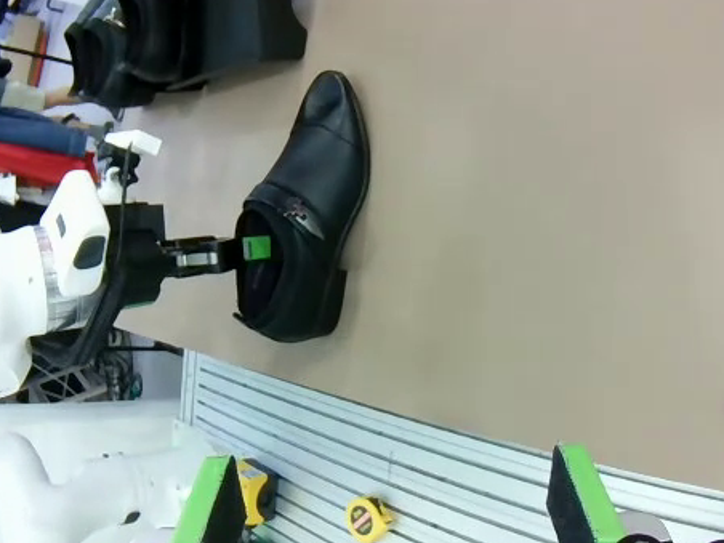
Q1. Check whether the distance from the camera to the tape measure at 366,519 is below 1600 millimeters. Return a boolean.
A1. True

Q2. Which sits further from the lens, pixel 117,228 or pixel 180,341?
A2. Pixel 180,341.

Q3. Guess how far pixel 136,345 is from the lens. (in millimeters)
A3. 2776 millimeters.

